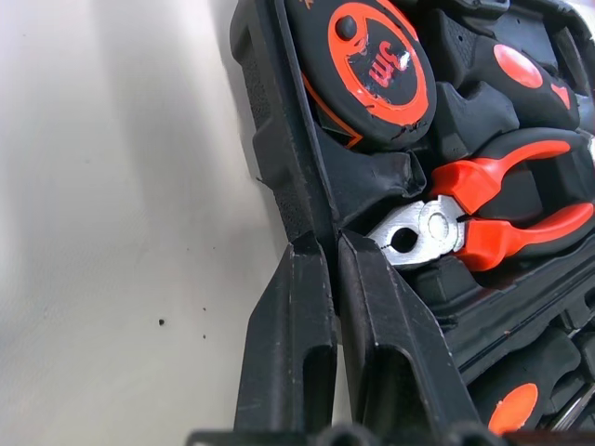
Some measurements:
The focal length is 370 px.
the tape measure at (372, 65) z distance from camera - 108 mm.
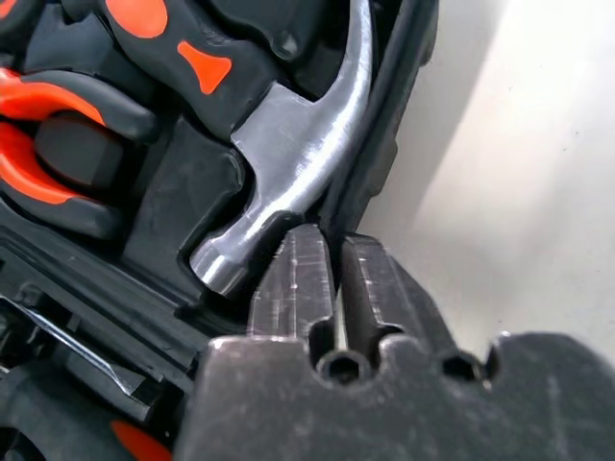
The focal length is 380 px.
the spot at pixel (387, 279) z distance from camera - 76 mm.
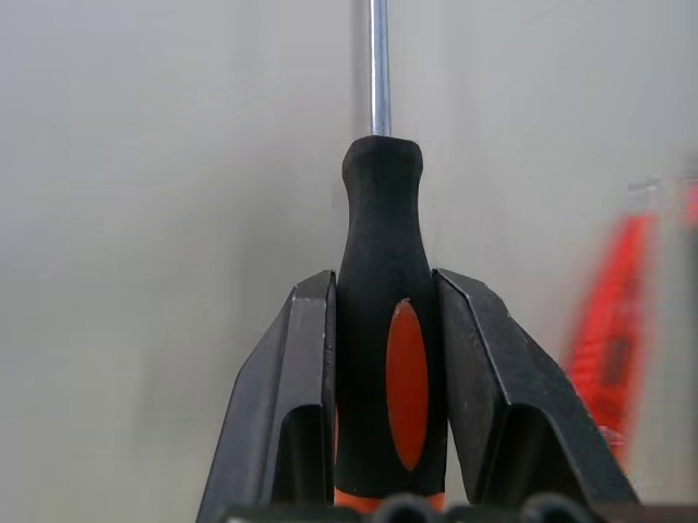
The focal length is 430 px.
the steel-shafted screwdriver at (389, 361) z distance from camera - 78 mm.
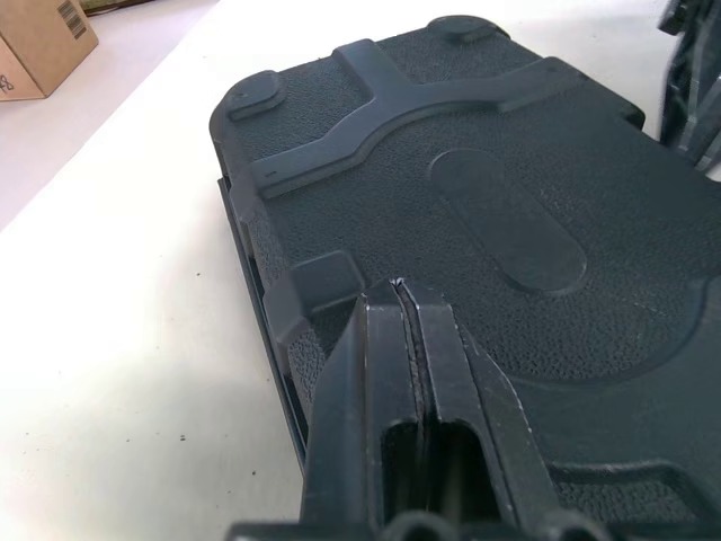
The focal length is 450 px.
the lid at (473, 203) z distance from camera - 127 mm.
